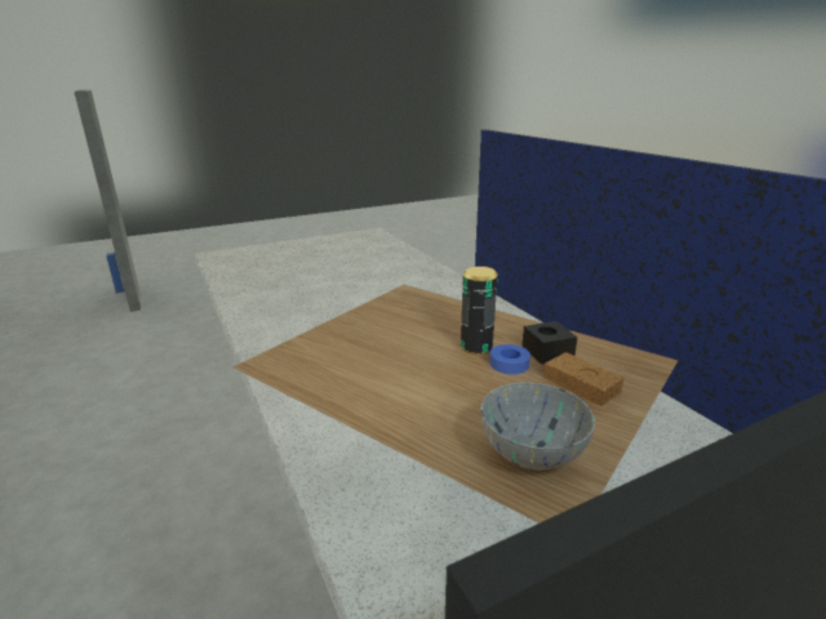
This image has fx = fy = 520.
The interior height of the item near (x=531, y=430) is 5.4 cm.
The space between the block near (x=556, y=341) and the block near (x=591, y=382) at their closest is 1.5 cm.
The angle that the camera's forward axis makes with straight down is 66°.
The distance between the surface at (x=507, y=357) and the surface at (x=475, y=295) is 11.6 cm.
